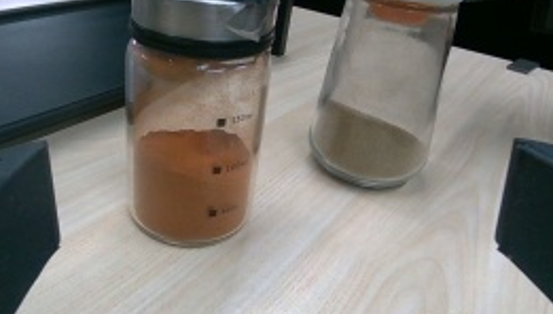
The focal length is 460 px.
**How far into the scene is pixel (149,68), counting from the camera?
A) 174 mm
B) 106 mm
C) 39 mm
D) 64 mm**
A

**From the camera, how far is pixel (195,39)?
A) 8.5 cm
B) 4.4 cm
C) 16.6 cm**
C

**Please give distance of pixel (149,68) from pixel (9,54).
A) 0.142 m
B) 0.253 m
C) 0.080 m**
B

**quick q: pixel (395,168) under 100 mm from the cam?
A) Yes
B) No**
B

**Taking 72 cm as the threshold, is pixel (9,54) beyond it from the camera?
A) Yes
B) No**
B

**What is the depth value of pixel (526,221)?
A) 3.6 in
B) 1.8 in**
A

